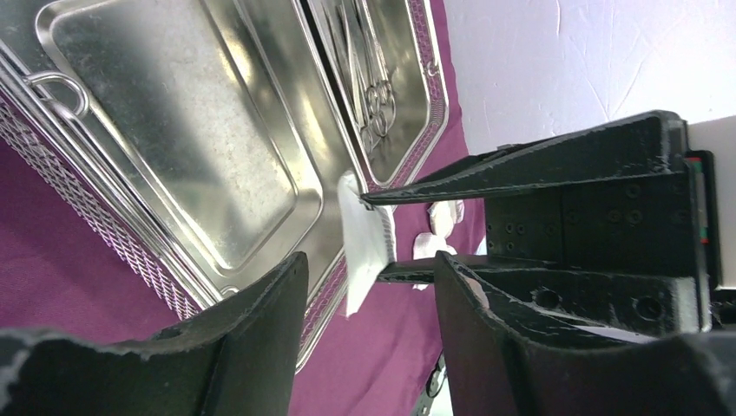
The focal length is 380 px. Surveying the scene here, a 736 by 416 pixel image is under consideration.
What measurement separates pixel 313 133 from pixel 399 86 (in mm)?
165

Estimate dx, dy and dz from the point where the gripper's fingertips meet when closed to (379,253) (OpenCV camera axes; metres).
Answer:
(0.004, 0.001, 0.014)

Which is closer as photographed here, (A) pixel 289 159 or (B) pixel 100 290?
(B) pixel 100 290

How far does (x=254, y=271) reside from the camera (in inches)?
10.89

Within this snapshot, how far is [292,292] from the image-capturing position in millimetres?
113

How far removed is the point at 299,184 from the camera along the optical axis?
1.027 ft

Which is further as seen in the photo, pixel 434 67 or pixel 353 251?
pixel 434 67

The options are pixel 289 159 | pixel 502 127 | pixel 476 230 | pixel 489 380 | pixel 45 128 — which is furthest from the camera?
pixel 476 230

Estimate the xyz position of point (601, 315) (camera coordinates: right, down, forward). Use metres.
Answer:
(0.084, 0.039, 0.137)

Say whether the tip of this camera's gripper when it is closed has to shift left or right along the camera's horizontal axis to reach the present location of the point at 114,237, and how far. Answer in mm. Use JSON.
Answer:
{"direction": "left", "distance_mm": 116}

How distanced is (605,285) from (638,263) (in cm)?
1.7

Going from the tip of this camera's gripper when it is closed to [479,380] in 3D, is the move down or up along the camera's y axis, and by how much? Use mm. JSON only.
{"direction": "down", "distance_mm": 19}

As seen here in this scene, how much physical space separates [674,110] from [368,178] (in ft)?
1.816

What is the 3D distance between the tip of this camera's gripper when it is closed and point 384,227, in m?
0.025

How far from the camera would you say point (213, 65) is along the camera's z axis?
0.775ft

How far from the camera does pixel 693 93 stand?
21.80 inches

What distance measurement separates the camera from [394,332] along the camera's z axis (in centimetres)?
49.2

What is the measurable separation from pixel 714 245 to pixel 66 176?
0.238 meters

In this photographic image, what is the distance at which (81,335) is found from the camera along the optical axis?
18.6 cm

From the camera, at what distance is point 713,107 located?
0.555m

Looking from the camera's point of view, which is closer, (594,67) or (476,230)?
(594,67)

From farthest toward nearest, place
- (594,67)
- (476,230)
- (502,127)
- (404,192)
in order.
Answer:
(476,230) > (502,127) > (594,67) > (404,192)

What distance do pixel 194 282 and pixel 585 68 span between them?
649 millimetres

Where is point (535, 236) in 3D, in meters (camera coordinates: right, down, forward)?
(0.077, 0.013, 0.179)

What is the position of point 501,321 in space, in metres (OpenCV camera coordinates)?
(0.026, 0.023, 0.077)

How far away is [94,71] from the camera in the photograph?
0.181 meters

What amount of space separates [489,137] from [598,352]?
740 millimetres
